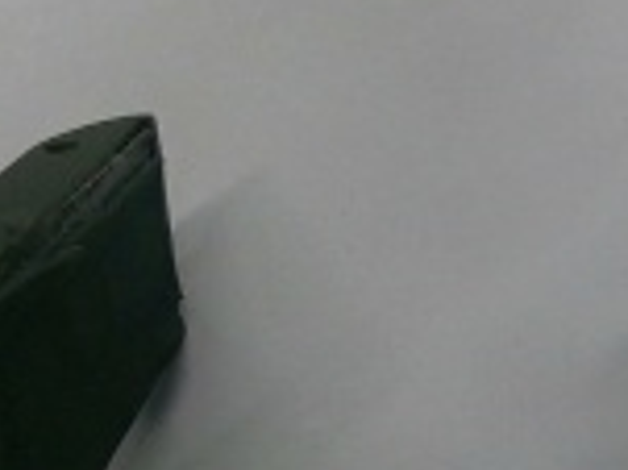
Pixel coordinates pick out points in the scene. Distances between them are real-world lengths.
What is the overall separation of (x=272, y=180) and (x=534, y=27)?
39mm

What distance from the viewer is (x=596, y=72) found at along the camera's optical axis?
0.11 m

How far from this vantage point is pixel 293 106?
4.54 inches

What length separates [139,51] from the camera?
0.399 ft

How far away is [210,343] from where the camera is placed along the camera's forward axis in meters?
0.11

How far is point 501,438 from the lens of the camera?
0.10 m

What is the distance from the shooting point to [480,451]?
0.318ft

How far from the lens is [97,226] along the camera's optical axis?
0.263 feet

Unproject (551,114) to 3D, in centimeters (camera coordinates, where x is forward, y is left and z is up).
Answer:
(10.9, -3.0, 1.5)

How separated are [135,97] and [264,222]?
25 mm

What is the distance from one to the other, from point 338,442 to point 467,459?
0.01m

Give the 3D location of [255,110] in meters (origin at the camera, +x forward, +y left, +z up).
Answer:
(0.116, 0.007, 0.016)

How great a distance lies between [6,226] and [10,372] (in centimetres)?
1.2

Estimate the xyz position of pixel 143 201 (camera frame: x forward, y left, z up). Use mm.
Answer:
(88, 15, 3)

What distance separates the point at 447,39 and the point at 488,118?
1.3cm

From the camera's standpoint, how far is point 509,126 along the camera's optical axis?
0.359 feet

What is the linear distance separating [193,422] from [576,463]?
1.64 inches

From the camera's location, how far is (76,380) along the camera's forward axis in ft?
0.26
